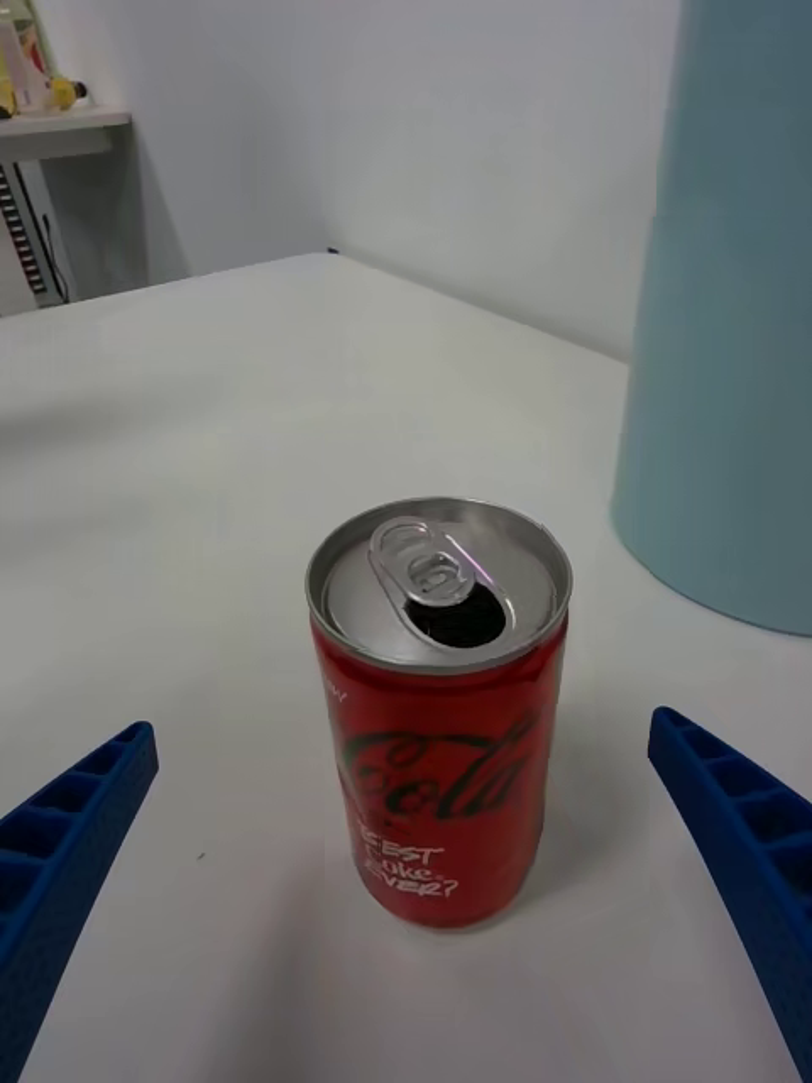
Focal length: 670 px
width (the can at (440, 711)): 4.7 centimeters
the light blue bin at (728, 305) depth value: 20.9 centimeters
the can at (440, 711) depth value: 11.9 centimeters
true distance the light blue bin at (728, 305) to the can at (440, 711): 16.9 centimeters
